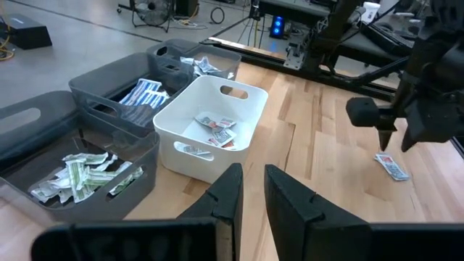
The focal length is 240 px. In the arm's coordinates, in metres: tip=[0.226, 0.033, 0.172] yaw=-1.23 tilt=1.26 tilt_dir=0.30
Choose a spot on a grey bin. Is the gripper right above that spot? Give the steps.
Grey bin: pixel (67, 133)
Where the gripper would land: below the image
Gap right in the image ≈ -0.244 m
Gap up in the image ≈ 0.198 m
Image right, in the arm's axes = (cos(yaw), sin(yaw)) = (cos(-1.23), sin(-1.23)) = (0.334, -0.942)
Image up, in the arm's axes = (-sin(yaw), cos(yaw)) = (0.942, 0.334)
Move = gap right × image right + gap up × image up = -0.244 × (0.334, -0.942) + 0.198 × (0.942, 0.334) = (0.105, 0.296) m
Target = tip + move = (0.226, 0.033) + (0.105, 0.296) = (0.331, 0.329) m
Length of the move = √(0.105² + 0.296²) = 0.314 m
Lined up (within 0.02 m)? 0.314 ≥ 0.02, so no
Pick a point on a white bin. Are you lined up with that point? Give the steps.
White bin: pixel (201, 98)
Where the gripper would land: below the image
Gap right in the image ≈ -0.052 m
Gap up in the image ≈ 0.281 m
Image right, in the arm's axes = (cos(yaw), sin(yaw)) = (cos(-1.23), sin(-1.23)) = (0.334, -0.942)
Image up, in the arm's axes = (-sin(yaw), cos(yaw)) = (0.942, 0.334)
Move = gap right × image right + gap up × image up = -0.052 × (0.334, -0.942) + 0.281 × (0.942, 0.334) = (0.247, 0.143) m
Target = tip + move = (0.226, 0.033) + (0.247, 0.143) = (0.473, 0.176) m
Length of the move = √(0.247² + 0.143²) = 0.285 m
Lined up (within 0.02 m)? 0.285 ≥ 0.02, so no
